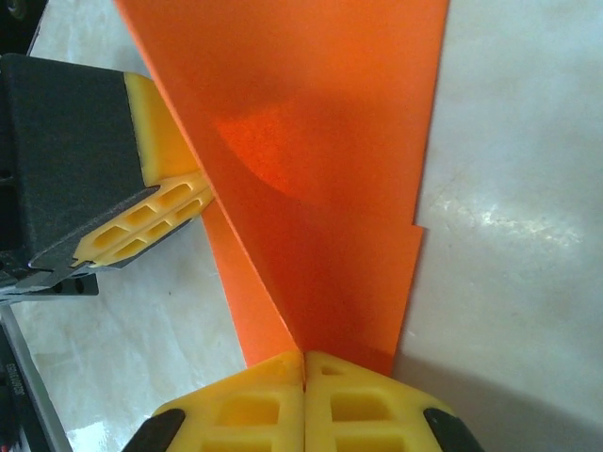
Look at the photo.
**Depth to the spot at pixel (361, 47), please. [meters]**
Somewhere near 0.097 meters.

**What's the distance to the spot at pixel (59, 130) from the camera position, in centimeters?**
9.8 centimeters from the camera.

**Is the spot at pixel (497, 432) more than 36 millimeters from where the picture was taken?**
Yes

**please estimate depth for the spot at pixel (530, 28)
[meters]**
Maybe 0.075 meters.

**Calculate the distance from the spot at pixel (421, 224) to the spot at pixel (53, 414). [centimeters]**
Estimated: 29.9 centimeters.

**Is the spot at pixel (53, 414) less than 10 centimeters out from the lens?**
No

